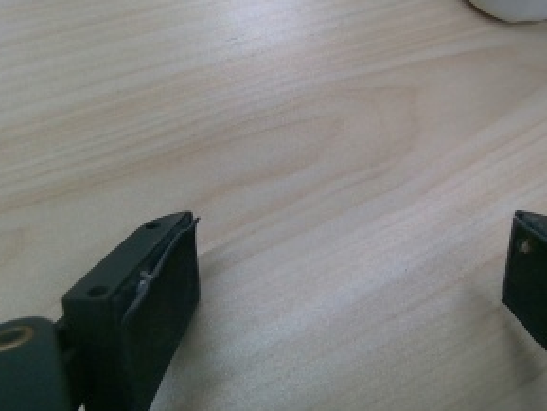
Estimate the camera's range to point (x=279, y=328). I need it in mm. 101 mm
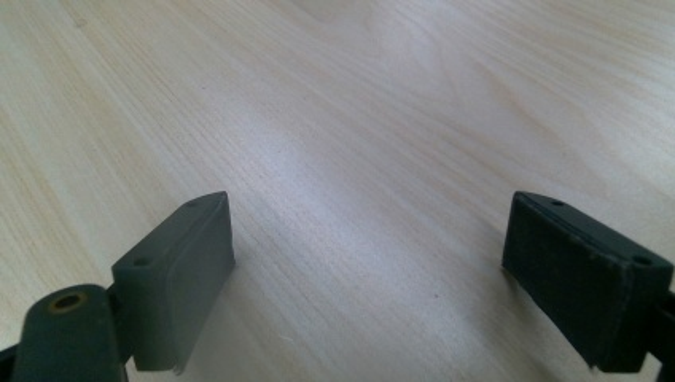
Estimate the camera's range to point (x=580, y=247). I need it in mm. 73 mm
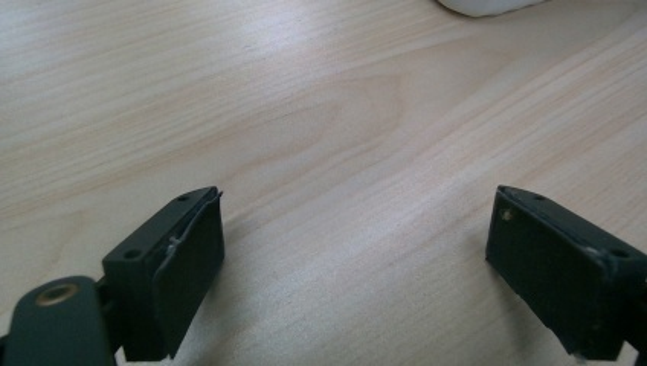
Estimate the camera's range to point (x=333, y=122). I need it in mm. 126 mm
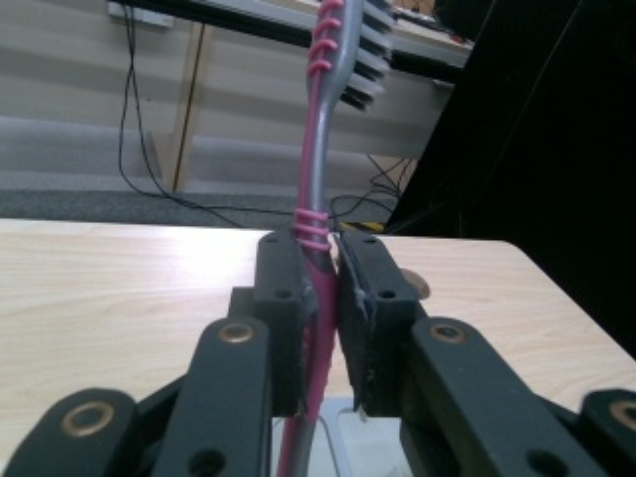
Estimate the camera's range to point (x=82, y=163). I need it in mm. 1427 mm
